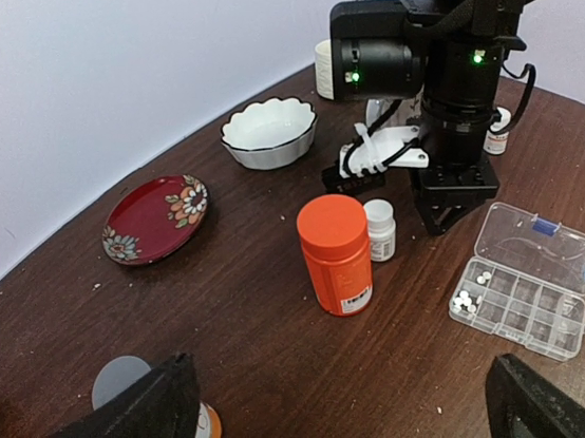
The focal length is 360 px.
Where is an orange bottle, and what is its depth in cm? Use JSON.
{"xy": [332, 222], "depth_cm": 25.6}
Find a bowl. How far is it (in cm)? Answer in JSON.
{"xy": [270, 134], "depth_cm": 52.4}
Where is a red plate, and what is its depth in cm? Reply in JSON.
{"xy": [159, 215], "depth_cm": 42.9}
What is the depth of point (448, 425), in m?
0.229
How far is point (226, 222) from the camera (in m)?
0.417
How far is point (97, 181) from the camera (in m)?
0.496
